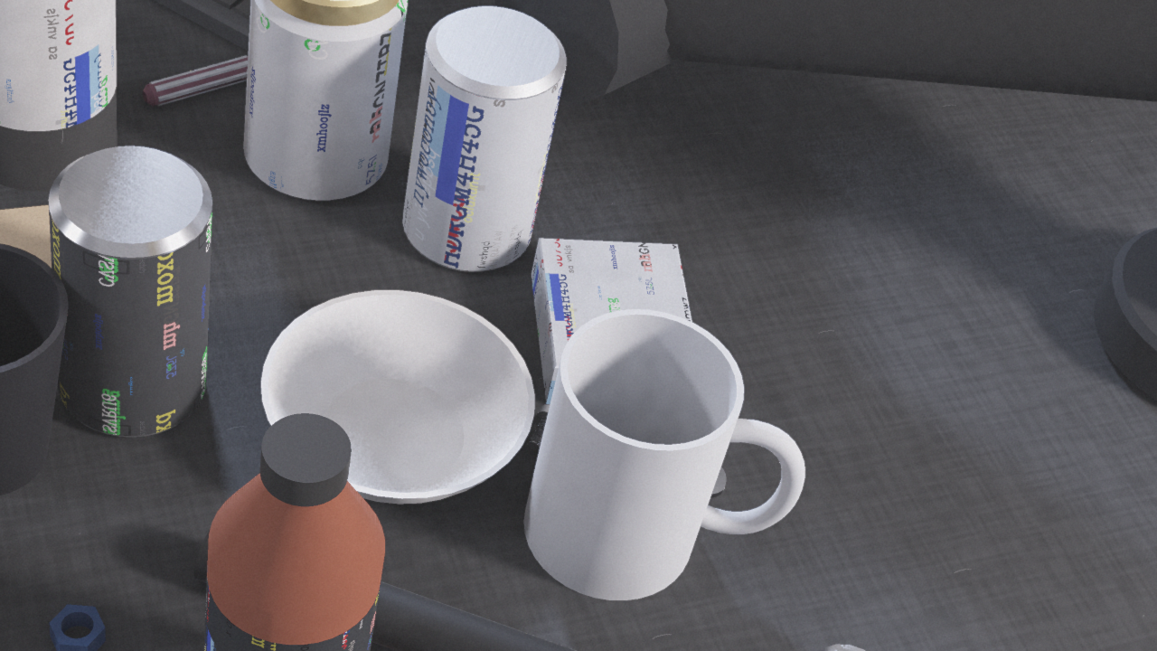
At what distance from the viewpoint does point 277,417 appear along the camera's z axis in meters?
0.841

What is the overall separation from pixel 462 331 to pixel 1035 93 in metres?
0.430

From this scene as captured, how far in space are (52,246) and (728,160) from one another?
402 millimetres

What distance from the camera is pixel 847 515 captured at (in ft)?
2.936

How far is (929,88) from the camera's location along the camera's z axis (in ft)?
3.698

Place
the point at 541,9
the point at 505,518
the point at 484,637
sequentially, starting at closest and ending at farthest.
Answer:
the point at 484,637
the point at 505,518
the point at 541,9

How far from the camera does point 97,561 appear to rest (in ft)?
2.659

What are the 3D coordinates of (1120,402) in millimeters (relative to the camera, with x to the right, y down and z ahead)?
(276, 39, 975)

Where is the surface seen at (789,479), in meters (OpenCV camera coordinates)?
(0.090, 0.065, 0.814)

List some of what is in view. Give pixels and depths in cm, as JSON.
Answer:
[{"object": "nut", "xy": [75, 619], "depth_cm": 78.4}, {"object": "bowl", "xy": [405, 391], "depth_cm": 89.7}]

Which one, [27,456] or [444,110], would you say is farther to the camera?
[444,110]

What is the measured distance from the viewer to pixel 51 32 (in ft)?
2.895

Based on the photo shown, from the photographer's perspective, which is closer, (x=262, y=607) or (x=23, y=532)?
(x=262, y=607)

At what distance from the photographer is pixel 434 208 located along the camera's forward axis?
933 millimetres

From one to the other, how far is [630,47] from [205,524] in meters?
0.301

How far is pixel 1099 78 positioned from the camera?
0.868 m

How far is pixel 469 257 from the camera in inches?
37.37

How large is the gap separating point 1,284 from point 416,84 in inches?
12.25
